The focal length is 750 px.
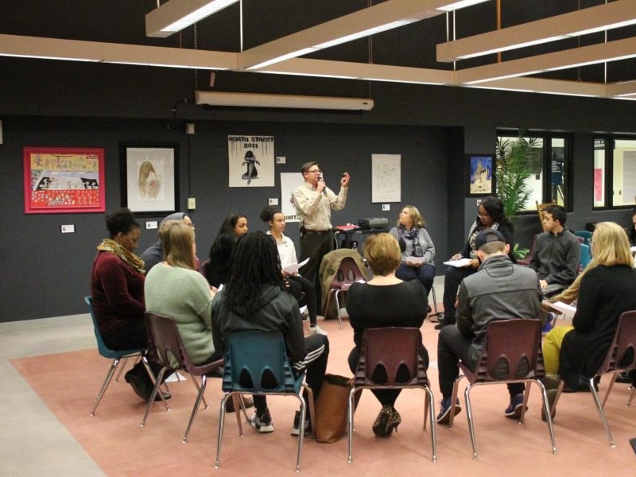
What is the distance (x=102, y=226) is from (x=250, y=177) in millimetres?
1842

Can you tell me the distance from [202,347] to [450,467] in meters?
1.60

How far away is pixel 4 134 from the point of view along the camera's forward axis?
7.47m

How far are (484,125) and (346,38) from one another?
520 centimetres

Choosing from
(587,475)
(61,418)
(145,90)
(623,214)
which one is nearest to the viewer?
(587,475)

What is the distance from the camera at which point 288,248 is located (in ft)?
24.0

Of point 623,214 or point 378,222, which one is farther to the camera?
point 623,214

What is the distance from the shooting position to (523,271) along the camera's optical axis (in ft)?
14.4

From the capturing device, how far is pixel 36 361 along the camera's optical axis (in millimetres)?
6427

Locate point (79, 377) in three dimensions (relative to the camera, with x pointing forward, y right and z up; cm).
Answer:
(592, -188, -110)

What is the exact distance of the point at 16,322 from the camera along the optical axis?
765 centimetres

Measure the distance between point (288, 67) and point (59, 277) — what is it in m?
3.26

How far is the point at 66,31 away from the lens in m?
7.42

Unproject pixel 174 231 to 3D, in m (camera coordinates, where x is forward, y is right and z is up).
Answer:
(4.63, -0.89, 0.04)

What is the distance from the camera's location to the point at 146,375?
5202mm

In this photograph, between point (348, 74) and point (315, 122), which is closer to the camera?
point (348, 74)

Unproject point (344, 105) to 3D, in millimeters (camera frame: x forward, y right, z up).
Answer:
(9014, 321, 1605)

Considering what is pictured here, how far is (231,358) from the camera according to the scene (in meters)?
4.03

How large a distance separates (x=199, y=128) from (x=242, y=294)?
15.9 feet

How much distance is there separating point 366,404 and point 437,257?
563cm

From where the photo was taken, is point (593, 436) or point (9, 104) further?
point (9, 104)

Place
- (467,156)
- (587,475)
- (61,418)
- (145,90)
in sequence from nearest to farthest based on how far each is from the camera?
(587,475) < (61,418) < (145,90) < (467,156)

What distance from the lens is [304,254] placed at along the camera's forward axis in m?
8.07
